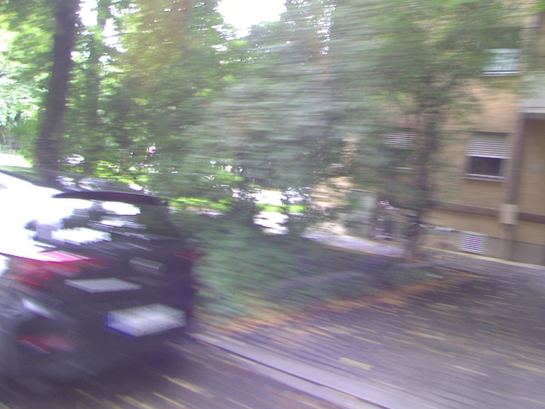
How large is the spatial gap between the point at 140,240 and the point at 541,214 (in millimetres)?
11324

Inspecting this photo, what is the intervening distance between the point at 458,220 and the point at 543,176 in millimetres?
2378

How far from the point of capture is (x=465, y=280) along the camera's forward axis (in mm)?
8621

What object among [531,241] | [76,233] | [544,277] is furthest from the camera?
[531,241]

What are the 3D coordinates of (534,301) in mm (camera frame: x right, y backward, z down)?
(4344, -7419, 1545)

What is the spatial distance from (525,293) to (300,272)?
4.26 metres

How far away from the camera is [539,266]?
1133 centimetres

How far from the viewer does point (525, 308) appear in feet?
22.6

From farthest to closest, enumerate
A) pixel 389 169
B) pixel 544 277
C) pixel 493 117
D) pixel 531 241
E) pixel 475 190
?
pixel 475 190, pixel 531 241, pixel 493 117, pixel 544 277, pixel 389 169

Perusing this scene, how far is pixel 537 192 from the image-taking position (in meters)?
11.6

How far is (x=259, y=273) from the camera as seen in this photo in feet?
20.4

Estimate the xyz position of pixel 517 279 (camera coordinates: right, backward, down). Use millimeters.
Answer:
(5108, -9349, 1493)

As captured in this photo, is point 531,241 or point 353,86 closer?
point 353,86

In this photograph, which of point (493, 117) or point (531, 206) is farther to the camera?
point (531, 206)

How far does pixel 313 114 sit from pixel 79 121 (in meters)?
7.13

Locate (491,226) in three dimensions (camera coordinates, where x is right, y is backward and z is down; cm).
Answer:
(594, -1222, 57)

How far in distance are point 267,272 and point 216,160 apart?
73.1 inches

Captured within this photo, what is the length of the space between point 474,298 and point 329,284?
257 centimetres

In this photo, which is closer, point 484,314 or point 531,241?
point 484,314

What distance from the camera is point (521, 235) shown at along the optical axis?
11.8m

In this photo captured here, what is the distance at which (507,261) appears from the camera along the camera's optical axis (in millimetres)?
11791

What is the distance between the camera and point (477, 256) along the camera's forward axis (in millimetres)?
12100

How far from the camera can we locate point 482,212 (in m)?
12.3
